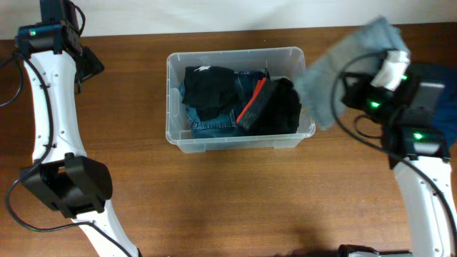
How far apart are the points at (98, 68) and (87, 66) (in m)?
0.031
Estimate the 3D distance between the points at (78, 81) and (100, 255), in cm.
36.3
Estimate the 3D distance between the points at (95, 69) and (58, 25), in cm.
19.6
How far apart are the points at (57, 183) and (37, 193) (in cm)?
3.8
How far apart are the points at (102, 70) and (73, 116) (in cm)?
25.2
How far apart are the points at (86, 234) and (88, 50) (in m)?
0.406
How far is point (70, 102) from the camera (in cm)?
51.9
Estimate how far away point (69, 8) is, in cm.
61.4
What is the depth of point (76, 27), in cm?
61.8
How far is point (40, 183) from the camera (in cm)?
47.0
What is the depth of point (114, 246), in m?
0.612
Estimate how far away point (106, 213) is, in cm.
56.9
